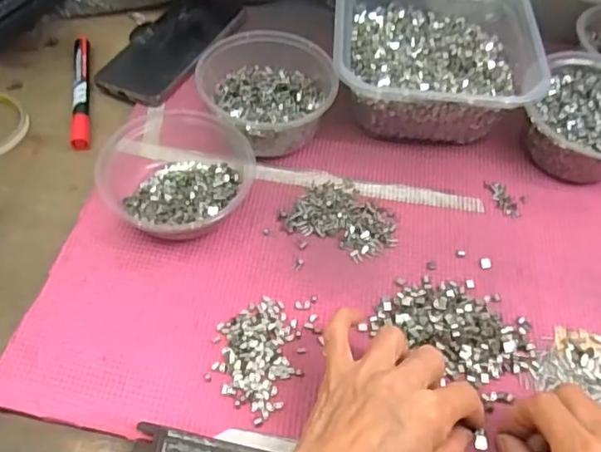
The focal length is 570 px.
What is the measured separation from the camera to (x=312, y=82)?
0.504 metres

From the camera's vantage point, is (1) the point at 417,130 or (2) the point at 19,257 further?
(1) the point at 417,130

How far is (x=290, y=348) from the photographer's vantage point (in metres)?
0.389

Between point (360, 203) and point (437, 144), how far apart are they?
0.101 metres

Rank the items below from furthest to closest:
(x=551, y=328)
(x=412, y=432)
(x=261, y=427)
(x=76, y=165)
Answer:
(x=76, y=165) → (x=551, y=328) → (x=261, y=427) → (x=412, y=432)

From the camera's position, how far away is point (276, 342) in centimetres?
38.9

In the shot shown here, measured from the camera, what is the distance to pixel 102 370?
0.376 meters

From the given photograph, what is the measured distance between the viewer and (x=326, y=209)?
45.5cm

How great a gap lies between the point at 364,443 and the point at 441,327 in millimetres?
128

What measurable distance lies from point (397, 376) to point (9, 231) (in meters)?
0.318

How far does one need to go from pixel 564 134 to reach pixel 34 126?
1.495ft

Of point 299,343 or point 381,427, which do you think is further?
point 299,343

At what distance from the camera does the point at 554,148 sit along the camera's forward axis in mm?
468

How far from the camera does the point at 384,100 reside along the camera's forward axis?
0.462 meters

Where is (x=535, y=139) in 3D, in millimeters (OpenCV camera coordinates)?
(198, -73, 480)

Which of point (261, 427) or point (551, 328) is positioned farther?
point (551, 328)

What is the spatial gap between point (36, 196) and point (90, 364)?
0.165 meters

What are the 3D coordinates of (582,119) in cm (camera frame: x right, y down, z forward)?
(22.9, -8.7, 46.3)

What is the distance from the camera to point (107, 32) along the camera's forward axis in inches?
23.50

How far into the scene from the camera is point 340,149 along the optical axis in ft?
1.632

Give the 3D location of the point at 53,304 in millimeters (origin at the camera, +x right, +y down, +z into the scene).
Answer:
(-174, 55, 400)

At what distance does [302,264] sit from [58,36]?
0.372 meters

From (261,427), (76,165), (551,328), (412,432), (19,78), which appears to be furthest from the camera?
(19,78)
